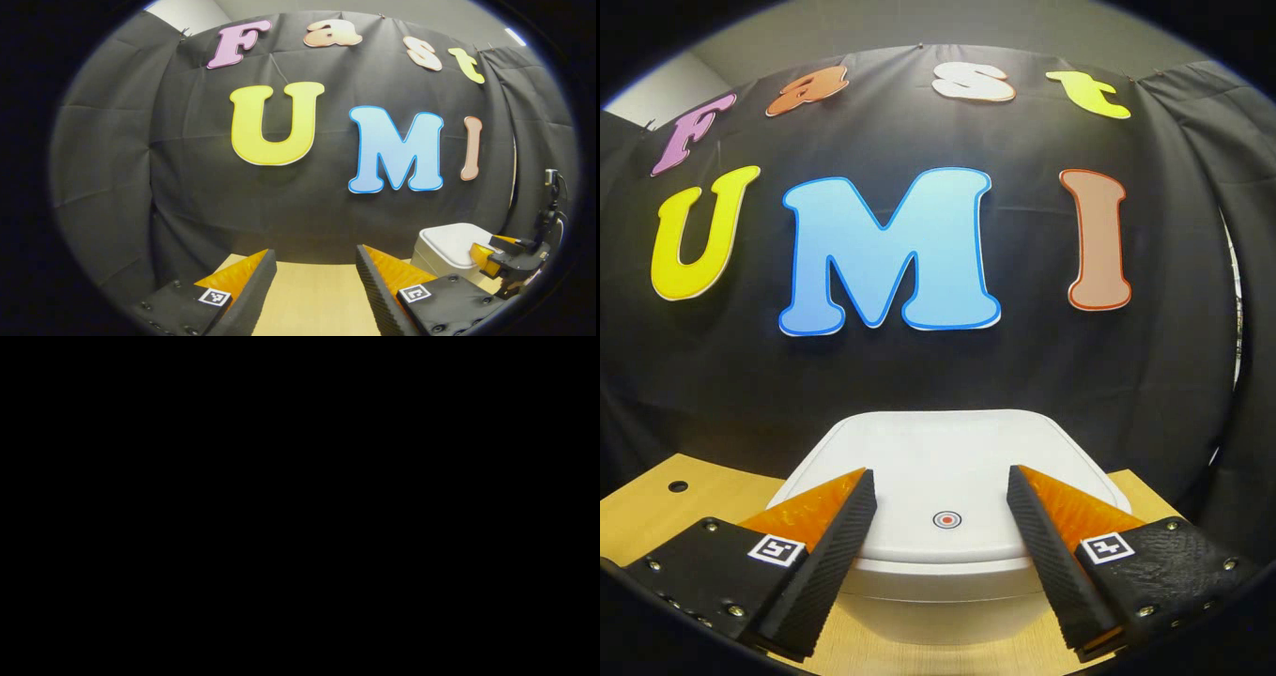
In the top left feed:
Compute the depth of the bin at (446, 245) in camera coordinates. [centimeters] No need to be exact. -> 26 cm.
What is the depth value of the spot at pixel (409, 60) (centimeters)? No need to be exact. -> 54 cm.
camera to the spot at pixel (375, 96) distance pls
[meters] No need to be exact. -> 0.57 m.
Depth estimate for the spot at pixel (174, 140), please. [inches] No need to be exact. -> 28 in.
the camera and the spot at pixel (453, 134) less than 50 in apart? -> Yes.
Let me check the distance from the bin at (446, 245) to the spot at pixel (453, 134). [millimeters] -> 539 mm.
